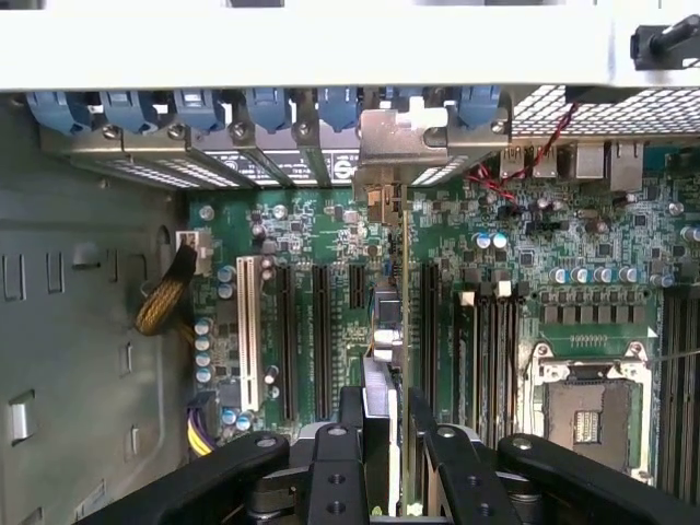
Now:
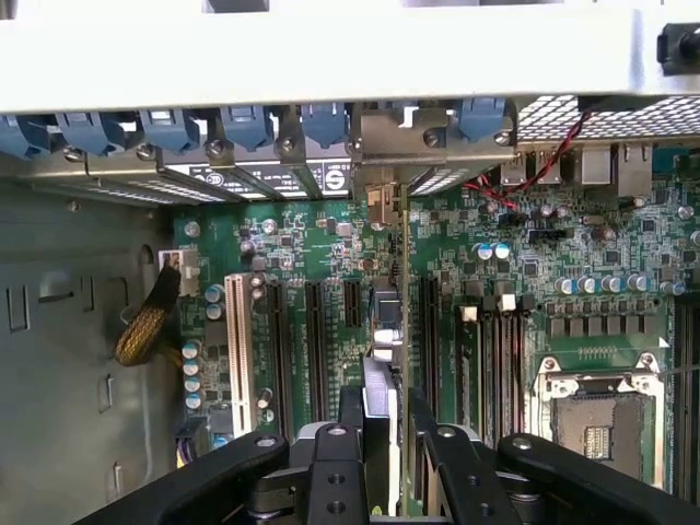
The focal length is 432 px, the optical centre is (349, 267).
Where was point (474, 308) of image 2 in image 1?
[471, 294]
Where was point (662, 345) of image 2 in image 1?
[650, 334]
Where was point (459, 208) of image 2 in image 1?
[460, 199]
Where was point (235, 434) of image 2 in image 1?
[243, 409]
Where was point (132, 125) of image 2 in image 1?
[165, 107]
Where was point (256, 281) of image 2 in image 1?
[266, 263]
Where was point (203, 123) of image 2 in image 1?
[229, 106]
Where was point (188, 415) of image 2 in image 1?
[198, 389]
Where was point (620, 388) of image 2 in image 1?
[609, 375]
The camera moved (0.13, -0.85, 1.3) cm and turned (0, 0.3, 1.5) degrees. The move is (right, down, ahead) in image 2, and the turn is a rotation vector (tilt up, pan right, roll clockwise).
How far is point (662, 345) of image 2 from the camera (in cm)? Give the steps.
Match in image 1: (650, 334)
Lens distortion: small
Without the rotation = (650, 334) rotated by (0, -0.3, -1.5) degrees = (648, 326)
Disparity in y = 326 - 345 = -19 px
Pixels from centre = 326 - 267 = 59 px
Depth = (focal length * move down - pixels from centre * move ahead) / disparity = (432 * (-0.85) - 59 * 1.3) / (-19) = (-367.2 - 76.7) / (-19) = -443.9 / (-19) = 23.4 cm
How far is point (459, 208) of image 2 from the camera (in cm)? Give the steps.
Match in image 1: (460, 199)
Lens distortion: small
Without the rotation = (460, 199) rotated by (0, -0.3, -1.5) degrees = (456, 196)
Disparity in y = 196 - 208 = -12 px
Pixels from centre = 196 - 267 = -71 px
Depth = (focal length * move down - pixels from centre * move ahead) / disparity = (432 * (-0.85) - (-71) * 1.3) / (-12) = (-367.2 - (-92.3)) / (-12) = -274.9 / (-12) = 22.9 cm
